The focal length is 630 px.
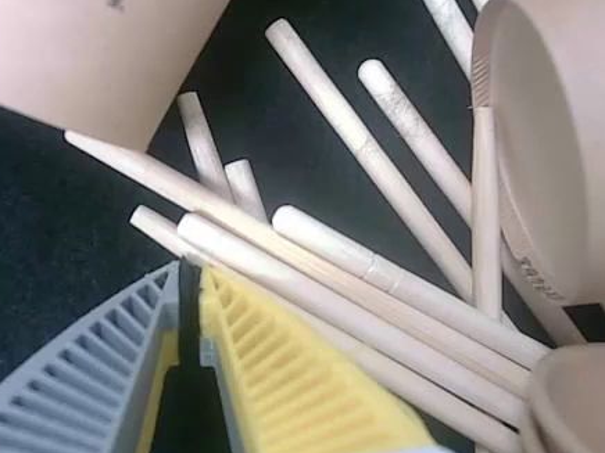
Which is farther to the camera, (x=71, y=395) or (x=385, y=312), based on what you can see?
(x=385, y=312)

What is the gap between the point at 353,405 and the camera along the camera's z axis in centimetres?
9.5

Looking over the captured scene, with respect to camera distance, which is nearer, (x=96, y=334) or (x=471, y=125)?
(x=96, y=334)

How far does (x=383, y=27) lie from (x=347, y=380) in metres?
0.079

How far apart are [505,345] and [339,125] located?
0.055m

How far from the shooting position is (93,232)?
130mm

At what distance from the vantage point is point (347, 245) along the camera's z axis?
0.131 metres

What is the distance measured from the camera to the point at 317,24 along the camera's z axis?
5.39 inches

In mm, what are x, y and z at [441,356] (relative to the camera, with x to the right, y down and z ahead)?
(28, 26, 131)

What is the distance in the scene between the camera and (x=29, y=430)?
3.33 inches

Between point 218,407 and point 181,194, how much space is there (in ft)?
0.149

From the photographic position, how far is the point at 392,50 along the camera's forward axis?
5.47 inches

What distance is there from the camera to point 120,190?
0.430 feet

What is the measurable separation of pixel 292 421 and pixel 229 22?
0.086m

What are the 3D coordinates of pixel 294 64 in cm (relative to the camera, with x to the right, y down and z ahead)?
(-0.2, -3.5, 13.5)

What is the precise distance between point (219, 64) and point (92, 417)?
7.8cm

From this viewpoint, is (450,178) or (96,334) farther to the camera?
(450,178)

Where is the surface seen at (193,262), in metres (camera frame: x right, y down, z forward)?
(-0.023, 0.008, 0.132)

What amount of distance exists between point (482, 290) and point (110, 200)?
8.0 cm

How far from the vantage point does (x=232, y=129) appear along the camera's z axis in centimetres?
13.4

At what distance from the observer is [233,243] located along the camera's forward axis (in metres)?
0.129
